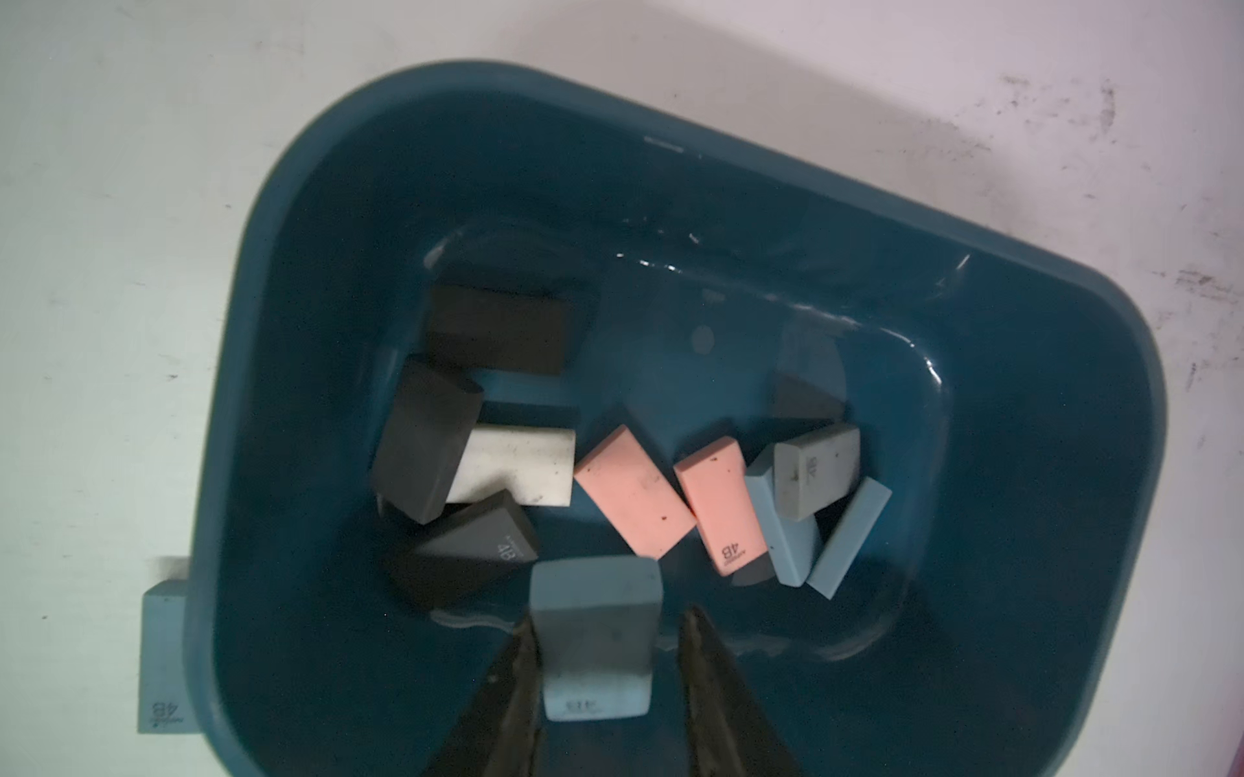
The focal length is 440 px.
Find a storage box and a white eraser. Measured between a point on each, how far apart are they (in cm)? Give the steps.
Storage box: at (1010, 470), depth ≈ 16.1 cm
White eraser: at (518, 474), depth ≈ 14.8 cm
Difference across the image ≈ 17.9 cm
Depth difference = 16.1 - 14.8 = 1.3 cm
Total distance = sqrt(difference across the image^2 + depth difference^2) = sqrt(17.9^2 + 1.3^2) = 17.9 cm
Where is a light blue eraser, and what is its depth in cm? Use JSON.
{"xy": [595, 638], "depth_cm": 8.4}
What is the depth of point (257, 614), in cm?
9.9
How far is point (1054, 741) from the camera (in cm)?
13.5
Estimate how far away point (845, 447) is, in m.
0.17
